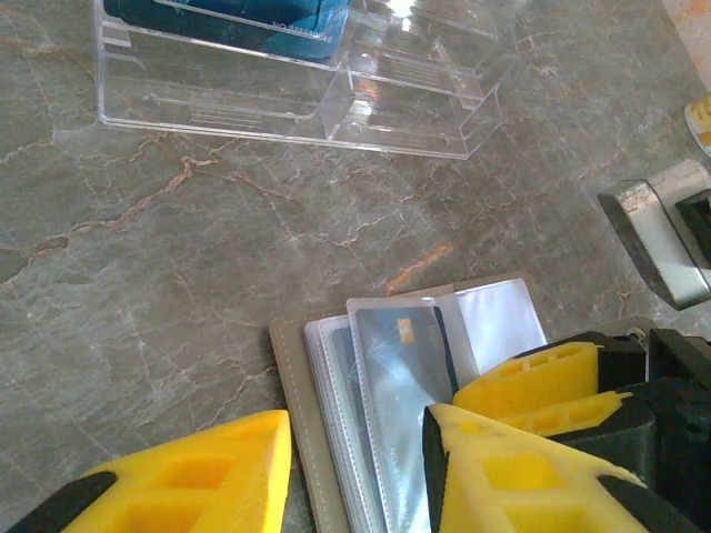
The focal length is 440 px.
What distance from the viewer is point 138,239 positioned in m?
0.16

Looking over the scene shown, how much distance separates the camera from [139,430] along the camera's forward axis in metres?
0.14

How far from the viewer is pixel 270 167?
7.76 inches

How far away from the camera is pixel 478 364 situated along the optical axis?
0.21m

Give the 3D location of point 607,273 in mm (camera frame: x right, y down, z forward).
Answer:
(180, 4, 303)

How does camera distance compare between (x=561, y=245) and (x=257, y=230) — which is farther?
(x=561, y=245)

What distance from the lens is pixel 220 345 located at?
16.2 centimetres

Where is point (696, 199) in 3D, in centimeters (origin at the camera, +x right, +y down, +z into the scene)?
(9.7, -1.9, 12.1)

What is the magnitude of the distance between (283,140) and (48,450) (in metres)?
0.15

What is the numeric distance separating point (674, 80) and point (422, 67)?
444mm

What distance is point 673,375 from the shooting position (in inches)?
5.72

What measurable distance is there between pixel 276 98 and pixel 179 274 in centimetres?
10.0

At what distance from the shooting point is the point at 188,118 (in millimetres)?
183

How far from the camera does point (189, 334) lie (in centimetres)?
15.8

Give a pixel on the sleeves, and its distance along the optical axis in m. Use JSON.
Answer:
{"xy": [356, 479], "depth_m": 0.162}

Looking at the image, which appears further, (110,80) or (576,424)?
(110,80)

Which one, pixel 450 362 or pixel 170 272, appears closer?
pixel 170 272

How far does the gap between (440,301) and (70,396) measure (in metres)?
0.15
